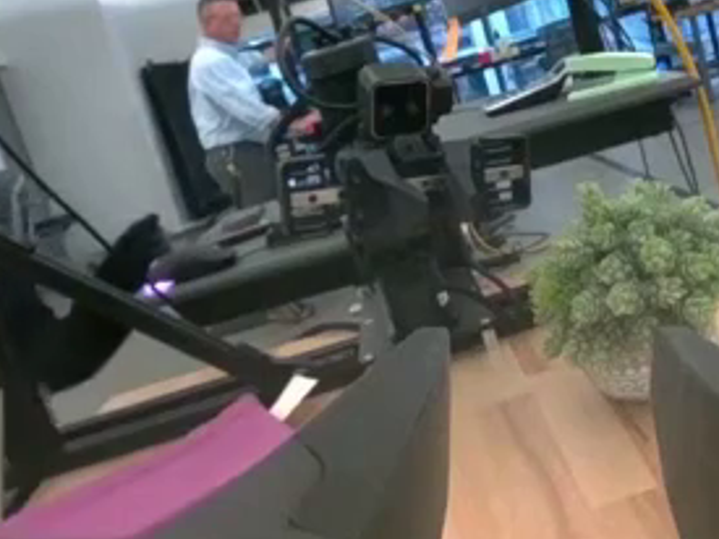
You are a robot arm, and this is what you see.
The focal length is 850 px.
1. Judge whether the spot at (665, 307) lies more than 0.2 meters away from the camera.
Yes.
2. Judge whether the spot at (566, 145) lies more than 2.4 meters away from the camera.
No.
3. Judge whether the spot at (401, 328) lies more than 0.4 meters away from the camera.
Yes.
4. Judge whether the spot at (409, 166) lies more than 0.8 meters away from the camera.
No.
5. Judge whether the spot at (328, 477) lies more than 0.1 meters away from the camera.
No.
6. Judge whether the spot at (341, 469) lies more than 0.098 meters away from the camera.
No.
